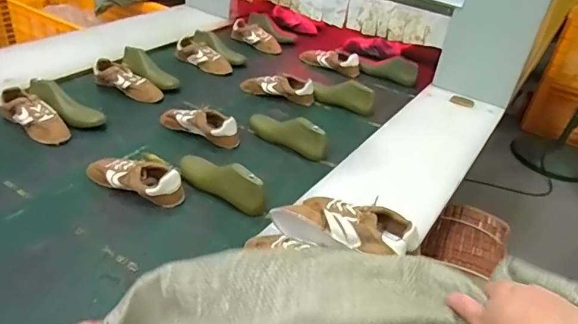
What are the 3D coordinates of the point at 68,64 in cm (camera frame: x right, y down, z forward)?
(-69.2, -30.6, 146.4)

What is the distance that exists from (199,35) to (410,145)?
0.859m

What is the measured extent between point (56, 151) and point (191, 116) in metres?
0.321

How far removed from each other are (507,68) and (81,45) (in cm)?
135.9

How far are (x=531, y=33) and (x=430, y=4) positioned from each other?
0.307 meters

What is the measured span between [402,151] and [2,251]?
0.860 m

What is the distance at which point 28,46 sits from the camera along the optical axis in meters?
1.422

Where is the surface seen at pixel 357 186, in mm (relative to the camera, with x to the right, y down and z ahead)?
(146, 53, 992)

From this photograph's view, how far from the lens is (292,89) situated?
140.5 cm

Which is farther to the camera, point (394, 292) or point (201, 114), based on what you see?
point (201, 114)

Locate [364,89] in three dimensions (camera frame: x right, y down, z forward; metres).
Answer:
(0.221, -0.214, 1.369)

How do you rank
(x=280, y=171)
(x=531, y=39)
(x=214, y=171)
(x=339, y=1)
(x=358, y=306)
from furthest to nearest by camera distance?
(x=339, y=1) > (x=531, y=39) > (x=280, y=171) > (x=214, y=171) > (x=358, y=306)

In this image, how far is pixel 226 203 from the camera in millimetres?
978

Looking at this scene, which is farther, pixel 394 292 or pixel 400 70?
pixel 400 70

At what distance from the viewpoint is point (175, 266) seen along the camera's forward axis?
18.84 inches

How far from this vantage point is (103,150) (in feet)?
3.687

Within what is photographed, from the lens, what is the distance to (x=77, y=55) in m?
1.509

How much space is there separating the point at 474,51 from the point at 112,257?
1.186 meters

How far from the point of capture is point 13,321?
2.386 ft

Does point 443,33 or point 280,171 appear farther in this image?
point 443,33

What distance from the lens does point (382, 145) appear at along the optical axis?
3.752 ft

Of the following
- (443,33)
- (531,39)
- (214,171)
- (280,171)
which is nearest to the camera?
(214,171)

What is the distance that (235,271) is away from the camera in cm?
44.0
